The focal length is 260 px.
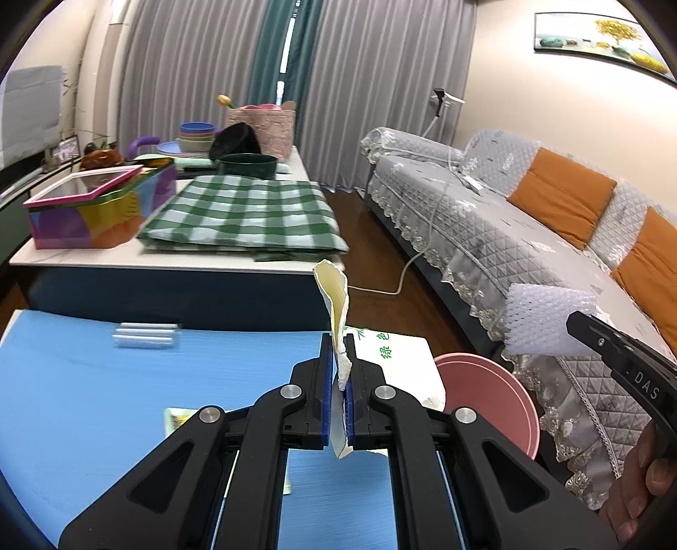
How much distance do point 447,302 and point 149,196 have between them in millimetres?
908

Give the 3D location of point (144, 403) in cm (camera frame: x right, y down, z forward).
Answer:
(-21.2, 14.0, 20.0)

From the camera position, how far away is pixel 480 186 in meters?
1.03

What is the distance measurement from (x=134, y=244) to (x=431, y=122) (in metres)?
2.26

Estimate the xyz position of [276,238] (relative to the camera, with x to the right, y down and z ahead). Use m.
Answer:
(-0.072, -0.043, 0.295)

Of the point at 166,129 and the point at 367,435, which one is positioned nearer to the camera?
the point at 367,435

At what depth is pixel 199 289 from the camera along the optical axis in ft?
0.89

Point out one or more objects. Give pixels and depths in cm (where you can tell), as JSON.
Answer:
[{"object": "blue table", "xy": [85, 380]}, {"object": "checked cloth", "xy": [240, 215], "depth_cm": 34.7}, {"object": "torn cream paper scrap", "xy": [334, 296]}, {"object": "bin", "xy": [499, 393], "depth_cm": 37.3}, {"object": "bubble wrap", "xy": [546, 317], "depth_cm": 15.3}, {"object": "clear tube pack", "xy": [143, 334]}]

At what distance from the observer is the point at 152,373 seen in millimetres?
232

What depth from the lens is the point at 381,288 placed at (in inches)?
39.56

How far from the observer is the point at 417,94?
174.3 centimetres

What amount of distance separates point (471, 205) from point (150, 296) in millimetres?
904

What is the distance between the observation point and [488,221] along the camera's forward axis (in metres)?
0.68

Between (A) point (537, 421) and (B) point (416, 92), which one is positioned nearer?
(A) point (537, 421)

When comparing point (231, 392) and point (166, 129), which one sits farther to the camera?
point (166, 129)

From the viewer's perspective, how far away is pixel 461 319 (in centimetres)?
79.1

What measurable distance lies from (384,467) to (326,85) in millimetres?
2161

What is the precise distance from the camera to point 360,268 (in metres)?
1.10
